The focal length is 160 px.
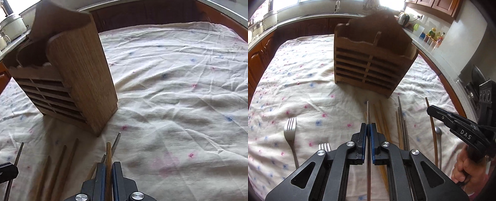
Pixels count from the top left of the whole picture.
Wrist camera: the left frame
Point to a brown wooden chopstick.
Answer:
(108, 153)

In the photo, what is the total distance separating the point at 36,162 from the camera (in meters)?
0.19

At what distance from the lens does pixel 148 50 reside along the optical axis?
0.35m

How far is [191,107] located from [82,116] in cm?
14.9

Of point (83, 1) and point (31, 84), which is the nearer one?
point (31, 84)

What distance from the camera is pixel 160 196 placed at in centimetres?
13.2

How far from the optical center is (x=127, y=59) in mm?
337

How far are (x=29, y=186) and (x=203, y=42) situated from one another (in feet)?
1.53

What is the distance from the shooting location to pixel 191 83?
0.24 meters

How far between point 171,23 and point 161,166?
114.5 cm

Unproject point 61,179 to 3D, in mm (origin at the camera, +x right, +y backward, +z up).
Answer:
(-77, -164, -98)

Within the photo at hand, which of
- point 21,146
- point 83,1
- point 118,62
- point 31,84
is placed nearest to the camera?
point 31,84

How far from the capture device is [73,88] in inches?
6.04

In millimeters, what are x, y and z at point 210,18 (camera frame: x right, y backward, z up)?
(485, -679, 476)

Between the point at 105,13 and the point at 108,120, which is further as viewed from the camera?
the point at 105,13

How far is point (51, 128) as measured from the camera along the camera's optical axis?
234mm

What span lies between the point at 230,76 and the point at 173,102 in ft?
0.45

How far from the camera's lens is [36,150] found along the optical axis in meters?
0.21
